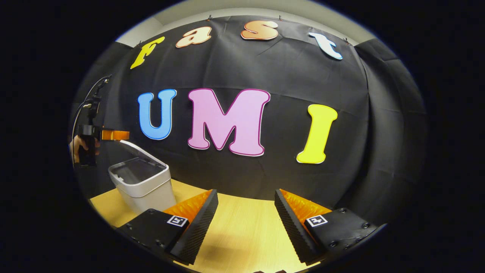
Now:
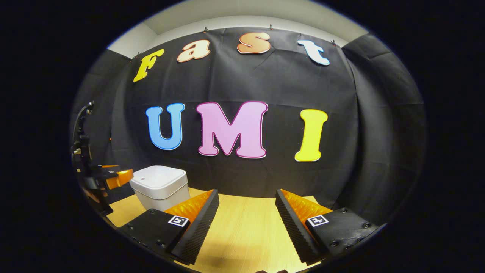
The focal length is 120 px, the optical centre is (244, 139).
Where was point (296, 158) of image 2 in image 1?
[298, 159]
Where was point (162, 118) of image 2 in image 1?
[153, 105]
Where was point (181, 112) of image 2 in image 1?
[172, 98]
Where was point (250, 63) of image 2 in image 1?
[254, 49]
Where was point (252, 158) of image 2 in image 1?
[247, 155]
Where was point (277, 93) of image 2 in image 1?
[282, 83]
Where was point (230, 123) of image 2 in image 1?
[225, 112]
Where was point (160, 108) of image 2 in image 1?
[151, 94]
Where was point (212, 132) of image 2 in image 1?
[203, 122]
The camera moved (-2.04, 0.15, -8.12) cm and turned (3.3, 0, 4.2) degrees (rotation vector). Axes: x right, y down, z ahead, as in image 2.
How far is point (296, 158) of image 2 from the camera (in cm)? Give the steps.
Match in image 1: (298, 159)
Lens distortion: too large to triangulate
Estimated depth: about 56.6 cm
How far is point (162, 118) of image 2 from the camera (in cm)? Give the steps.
Match in image 1: (153, 105)
Lens distortion: too large to triangulate
Estimated depth: about 57.0 cm
